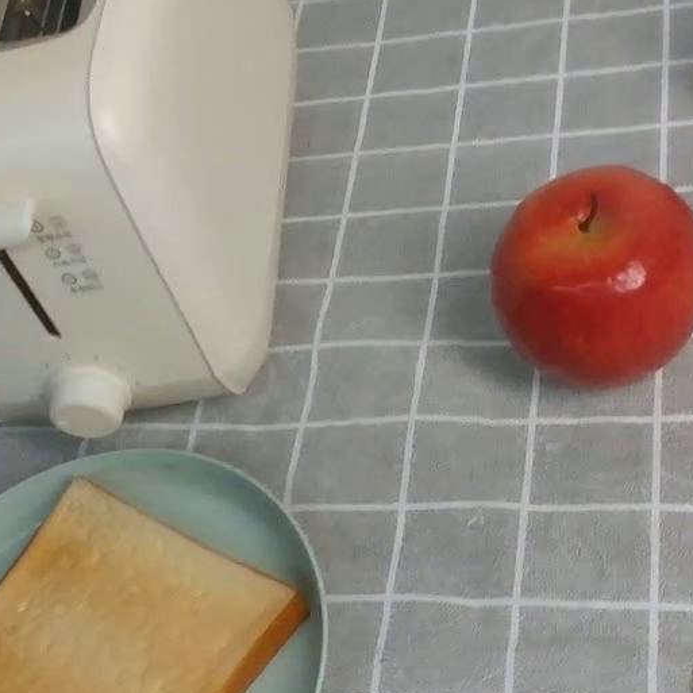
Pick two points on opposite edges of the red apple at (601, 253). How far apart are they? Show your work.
Physical span ~ 8.1 cm
Endpoints: (601, 166), (601, 387)
Span in the image = 387 - 166 = 221 px
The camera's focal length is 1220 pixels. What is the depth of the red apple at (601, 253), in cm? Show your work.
Depth = focal length * physical span / span in the image = 1220 * 8.1 / 221 = 44.7 cm
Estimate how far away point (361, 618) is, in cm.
45.8
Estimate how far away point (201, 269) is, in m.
0.454
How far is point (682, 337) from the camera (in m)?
0.455
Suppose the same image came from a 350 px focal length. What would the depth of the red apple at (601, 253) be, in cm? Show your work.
Depth = focal length * physical span / span in the image = 350 * 8.1 / 221 = 12.8 cm
